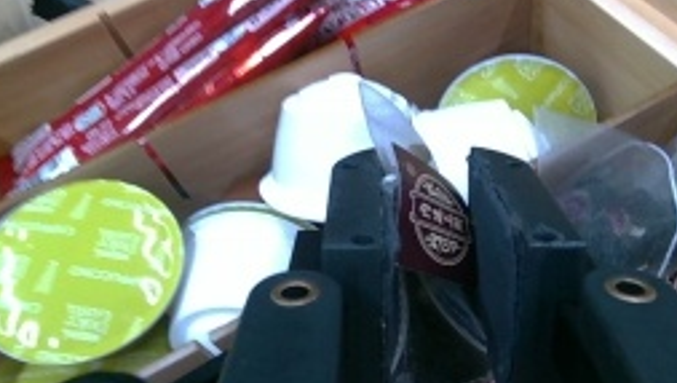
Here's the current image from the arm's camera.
Camera-to-tea bag seen at (432, 223) range? (Unit: inches) A rough figure will do. Digits only. 4
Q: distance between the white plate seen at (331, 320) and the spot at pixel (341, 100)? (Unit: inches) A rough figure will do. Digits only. not in this picture
